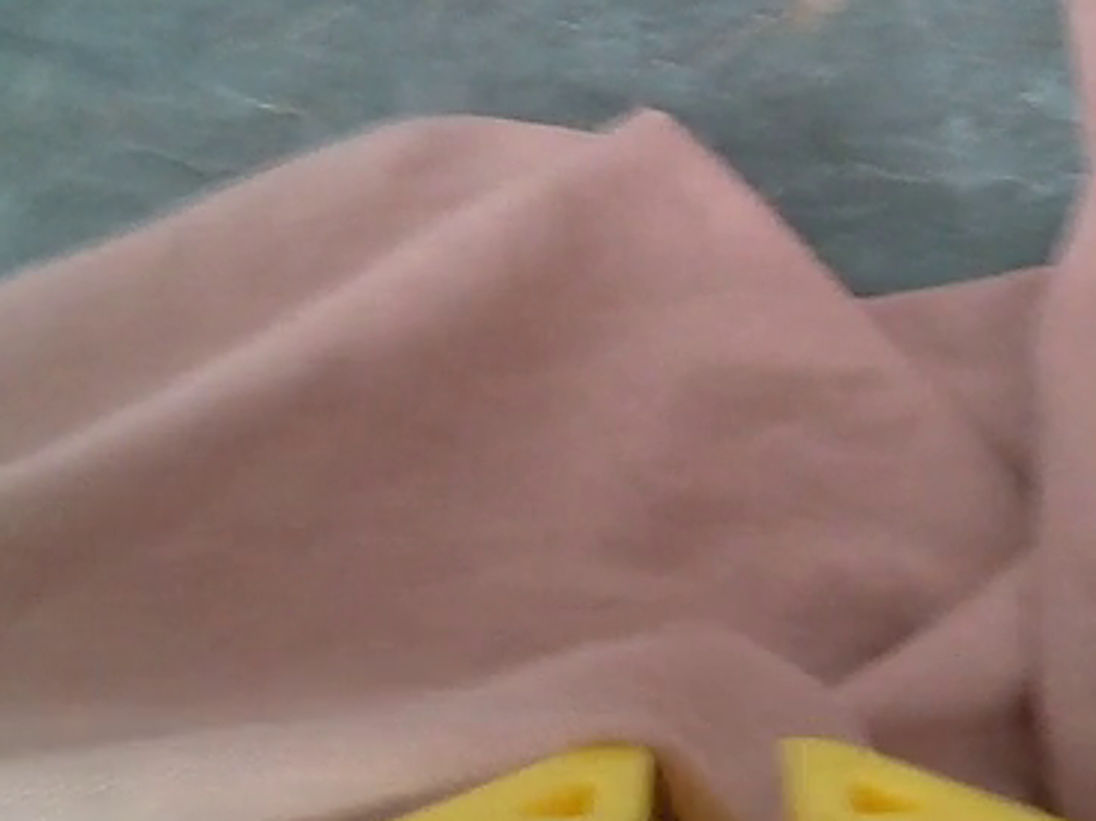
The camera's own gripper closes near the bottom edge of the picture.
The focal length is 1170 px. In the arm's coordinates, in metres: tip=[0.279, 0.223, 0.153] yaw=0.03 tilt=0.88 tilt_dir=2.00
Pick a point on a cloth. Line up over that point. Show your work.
Cloth: pixel (721, 461)
Where the gripper would land: (1008, 778)
Gap right in the picture ≈ -0.051 m
Gap up in the picture ≈ 0.057 m
Picture right, in the arm's axes = (cos(yaw), sin(yaw)) = (cos(0.03), sin(0.03)) = (1.000, 0.030)
Picture up, in the arm's axes = (-sin(yaw), cos(yaw)) = (-0.030, 1.000)
Move = gap right · picture right + gap up · picture up = -0.051 · (1.000, 0.030) + 0.057 · (-0.030, 1.000) = (-0.053, 0.055) m
New position = tip + move = (0.279, 0.223) + (-0.053, 0.055) = (0.226, 0.278) m
Length of the move = √((-0.053)² + 0.055²) = 0.076 m
Lined up before the move (within 0.02 m)? 0.076 ≥ 0.02, so no
